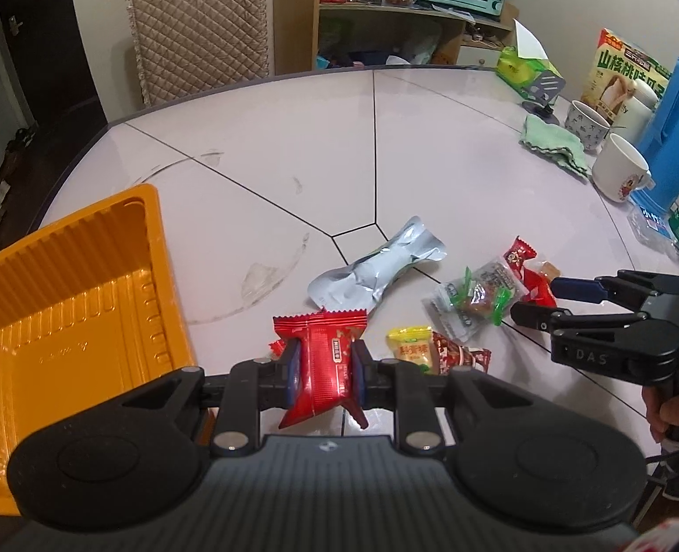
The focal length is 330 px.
Question: Estimate the distance between the camera and the spot at pixel <283, 27>. [inches] Roughly is fine.
Answer: 36in

Question: Is the spot at pixel <214, 154> nearer to the camera than the spot at pixel <314, 309>, or the other way round?
Answer: the spot at pixel <314, 309>

Question: I want to know how far the spot at pixel <149, 161> is from the spot at pixel <364, 21>. [inches] Roughly is fine.
Answer: 50in

Question: How far does the spot at pixel <214, 154> sit from the spot at pixel <314, 309> (inches)? Roughly is fine.
Answer: 9in

Question: Tell me how far into the scene the spot at pixel <149, 161> sits, measured from the camera. [inches] Roughly is fine.
Answer: 13in

